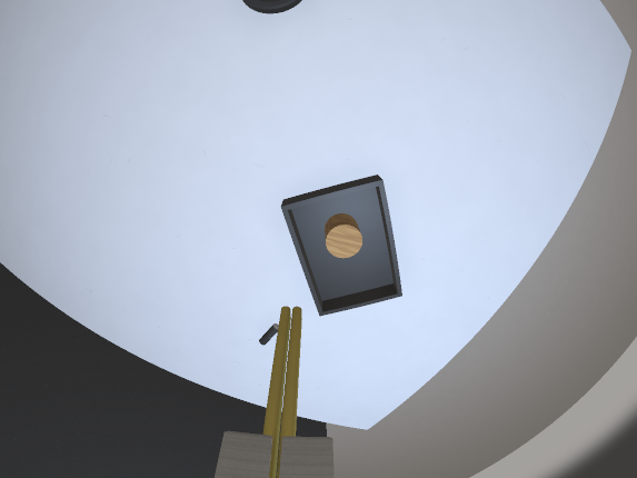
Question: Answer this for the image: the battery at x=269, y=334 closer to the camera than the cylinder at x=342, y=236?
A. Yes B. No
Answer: B. No

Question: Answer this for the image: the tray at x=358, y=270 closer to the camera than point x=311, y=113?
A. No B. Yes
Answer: A. No

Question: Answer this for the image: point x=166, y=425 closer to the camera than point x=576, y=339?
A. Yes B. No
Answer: A. Yes

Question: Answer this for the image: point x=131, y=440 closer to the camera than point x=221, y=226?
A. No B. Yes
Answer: A. No

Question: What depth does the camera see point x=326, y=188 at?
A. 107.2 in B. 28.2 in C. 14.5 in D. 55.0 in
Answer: C. 14.5 in

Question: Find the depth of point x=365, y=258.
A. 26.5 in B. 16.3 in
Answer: B. 16.3 in

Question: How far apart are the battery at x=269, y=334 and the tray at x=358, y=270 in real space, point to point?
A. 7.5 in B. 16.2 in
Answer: A. 7.5 in

